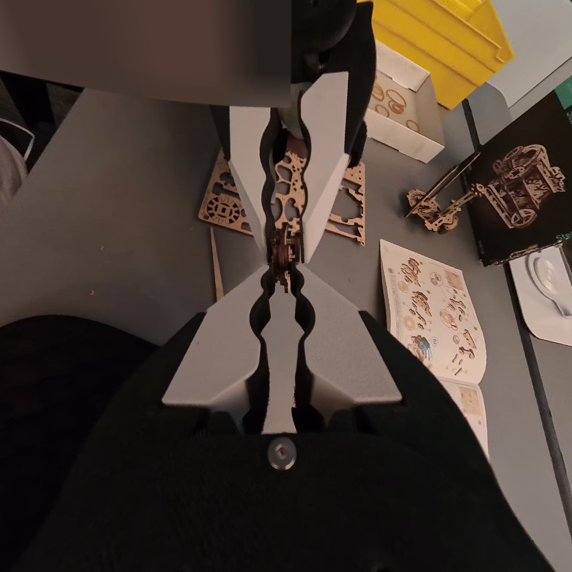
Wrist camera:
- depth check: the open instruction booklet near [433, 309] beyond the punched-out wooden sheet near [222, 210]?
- Yes
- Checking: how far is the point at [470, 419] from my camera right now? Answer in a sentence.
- Its depth is about 261 mm.
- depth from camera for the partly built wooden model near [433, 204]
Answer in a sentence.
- It's about 334 mm away.
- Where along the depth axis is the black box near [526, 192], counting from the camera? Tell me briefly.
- Roughly 321 mm.
